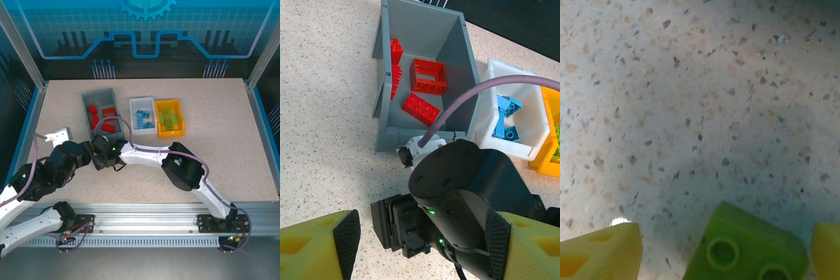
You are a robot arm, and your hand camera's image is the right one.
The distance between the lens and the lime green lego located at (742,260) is 3 inches.
